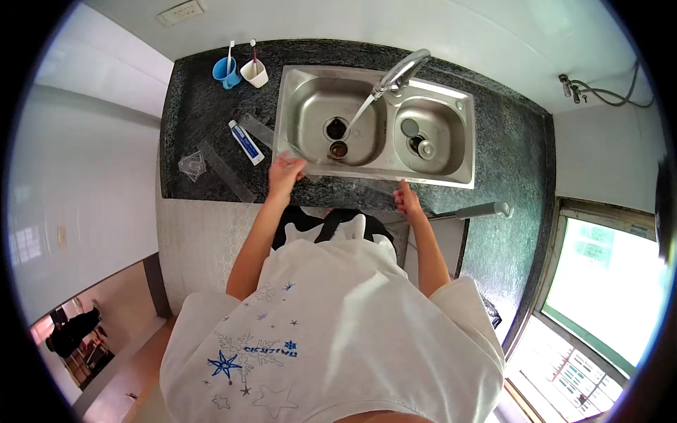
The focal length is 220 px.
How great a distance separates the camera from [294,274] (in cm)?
36.9

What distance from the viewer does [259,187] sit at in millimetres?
686

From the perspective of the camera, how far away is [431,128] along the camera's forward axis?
2.753 ft

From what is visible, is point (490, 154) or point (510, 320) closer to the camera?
point (490, 154)

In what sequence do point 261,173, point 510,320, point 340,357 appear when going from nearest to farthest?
point 340,357 < point 261,173 < point 510,320

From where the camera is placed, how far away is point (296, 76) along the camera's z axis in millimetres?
640

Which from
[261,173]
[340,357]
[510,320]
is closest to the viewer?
[340,357]

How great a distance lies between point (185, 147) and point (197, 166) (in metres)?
0.10

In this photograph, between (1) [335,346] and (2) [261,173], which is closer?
(1) [335,346]

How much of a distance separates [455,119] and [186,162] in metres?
1.09

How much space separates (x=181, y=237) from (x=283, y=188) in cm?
155.2

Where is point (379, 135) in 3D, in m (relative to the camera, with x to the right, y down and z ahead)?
(0.152, -0.297, 0.817)

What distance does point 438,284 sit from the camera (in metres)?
0.46

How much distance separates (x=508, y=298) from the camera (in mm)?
837

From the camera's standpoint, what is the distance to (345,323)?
0.25 m

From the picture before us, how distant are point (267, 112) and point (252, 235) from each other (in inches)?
17.25

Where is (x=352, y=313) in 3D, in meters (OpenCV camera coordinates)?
(0.016, 0.142, 0.276)

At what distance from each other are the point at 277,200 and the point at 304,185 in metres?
0.21

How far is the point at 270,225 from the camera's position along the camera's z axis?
47.9cm

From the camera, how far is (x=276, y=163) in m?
0.54

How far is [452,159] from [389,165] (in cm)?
34.3

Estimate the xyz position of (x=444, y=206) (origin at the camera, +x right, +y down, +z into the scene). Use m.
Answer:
(0.383, -0.014, 0.739)
